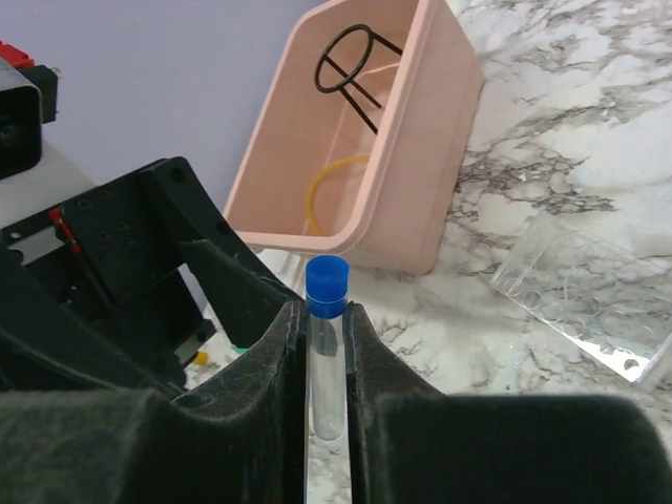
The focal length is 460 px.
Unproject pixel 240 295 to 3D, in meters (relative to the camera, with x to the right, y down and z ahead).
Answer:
(-0.044, 0.020, 0.213)

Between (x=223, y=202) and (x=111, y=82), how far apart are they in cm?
24.2

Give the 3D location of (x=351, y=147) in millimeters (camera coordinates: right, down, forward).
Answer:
(20, -137, 601)

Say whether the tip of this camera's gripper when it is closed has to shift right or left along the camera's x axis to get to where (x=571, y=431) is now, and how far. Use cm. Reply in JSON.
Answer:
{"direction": "right", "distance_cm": 1.9}

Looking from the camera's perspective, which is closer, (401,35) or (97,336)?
(97,336)

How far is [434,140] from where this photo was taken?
428 millimetres

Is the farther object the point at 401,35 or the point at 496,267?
the point at 401,35

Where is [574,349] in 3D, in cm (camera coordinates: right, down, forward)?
(18.5, 7.5, 34.8)

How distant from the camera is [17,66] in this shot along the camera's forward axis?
6.63 inches

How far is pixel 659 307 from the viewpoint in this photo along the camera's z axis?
31.9 cm

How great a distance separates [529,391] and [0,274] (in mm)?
354

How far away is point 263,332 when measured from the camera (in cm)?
21.9

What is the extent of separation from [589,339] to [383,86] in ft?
1.314

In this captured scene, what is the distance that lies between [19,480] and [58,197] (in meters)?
0.192

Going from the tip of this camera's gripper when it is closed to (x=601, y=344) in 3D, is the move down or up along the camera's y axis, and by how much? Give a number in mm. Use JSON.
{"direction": "down", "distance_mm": 50}

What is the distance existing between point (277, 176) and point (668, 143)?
37.8 cm

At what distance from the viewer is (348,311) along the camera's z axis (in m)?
0.133

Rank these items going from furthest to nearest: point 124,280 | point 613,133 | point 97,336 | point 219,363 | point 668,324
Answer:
point 219,363
point 613,133
point 668,324
point 124,280
point 97,336

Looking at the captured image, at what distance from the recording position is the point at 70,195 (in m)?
0.196

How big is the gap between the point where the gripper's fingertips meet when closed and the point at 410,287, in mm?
339

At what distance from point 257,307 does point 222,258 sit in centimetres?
2.7

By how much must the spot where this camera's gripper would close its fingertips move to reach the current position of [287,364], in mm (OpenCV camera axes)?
(-8, 4, -54)

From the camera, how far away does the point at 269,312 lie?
0.208m

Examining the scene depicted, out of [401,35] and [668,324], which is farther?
[401,35]

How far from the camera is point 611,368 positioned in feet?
1.070

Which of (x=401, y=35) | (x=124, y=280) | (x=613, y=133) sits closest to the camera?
(x=124, y=280)

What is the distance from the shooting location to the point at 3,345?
0.489 ft
